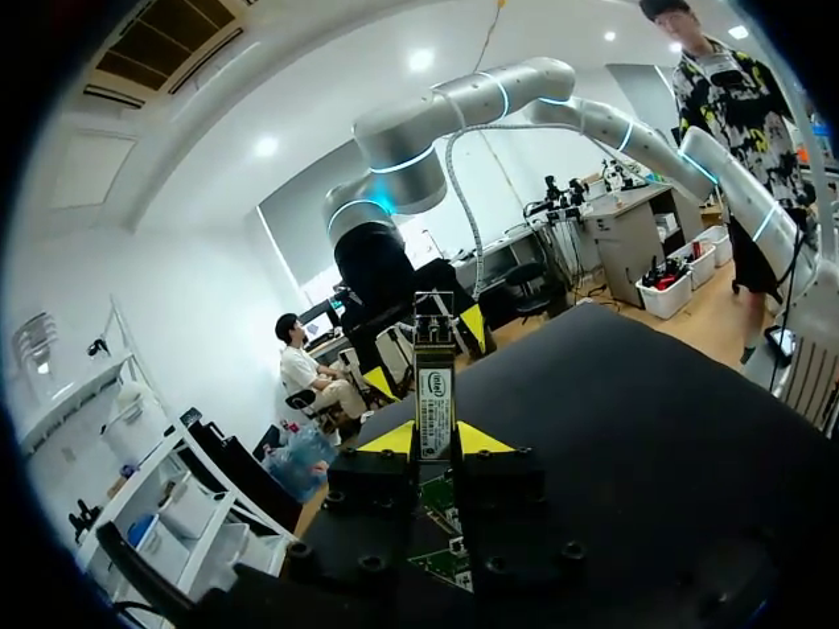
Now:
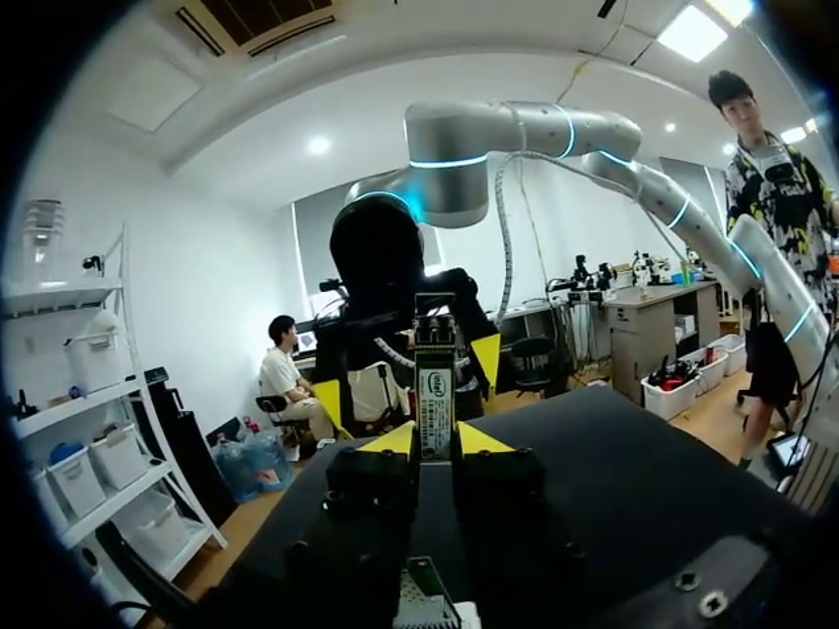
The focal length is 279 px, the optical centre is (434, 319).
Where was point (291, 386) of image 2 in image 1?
[313, 377]
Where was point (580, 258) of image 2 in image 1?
[549, 178]
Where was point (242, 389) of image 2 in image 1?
[269, 396]
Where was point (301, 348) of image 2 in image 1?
[310, 337]
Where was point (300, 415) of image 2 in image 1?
[330, 400]
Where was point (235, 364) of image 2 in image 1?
[255, 375]
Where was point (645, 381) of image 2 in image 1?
[639, 283]
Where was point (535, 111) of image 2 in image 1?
[466, 88]
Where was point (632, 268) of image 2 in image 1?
[602, 177]
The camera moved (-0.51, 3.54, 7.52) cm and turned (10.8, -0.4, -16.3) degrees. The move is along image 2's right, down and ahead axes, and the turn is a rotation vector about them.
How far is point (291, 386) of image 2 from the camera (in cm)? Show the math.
In image 1: (313, 377)
Lens distortion: too large to triangulate
Depth ≈ 186.0 cm
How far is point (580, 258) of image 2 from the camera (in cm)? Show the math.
In image 1: (549, 178)
Lens distortion: too large to triangulate
Depth ≈ 204.7 cm
